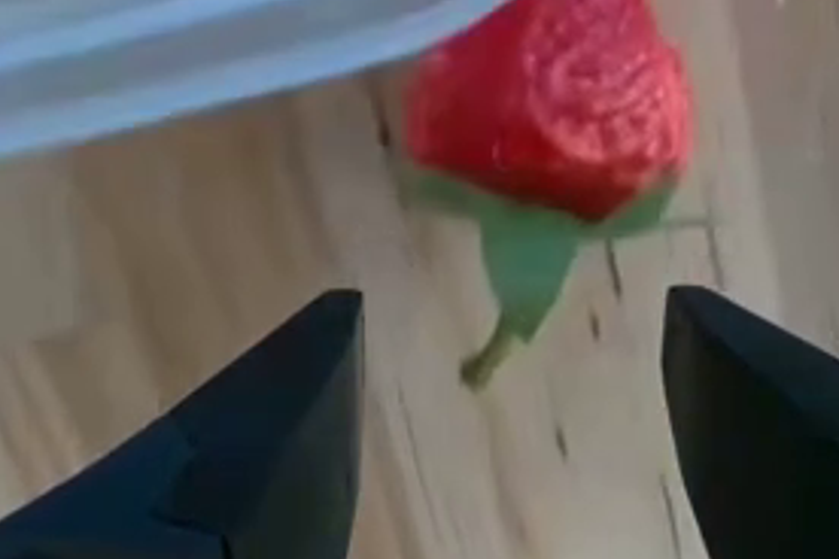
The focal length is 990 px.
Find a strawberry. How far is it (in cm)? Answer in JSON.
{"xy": [557, 95], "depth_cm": 9.6}
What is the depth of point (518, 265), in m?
0.103
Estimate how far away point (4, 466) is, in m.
0.154
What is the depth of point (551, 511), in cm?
14.8
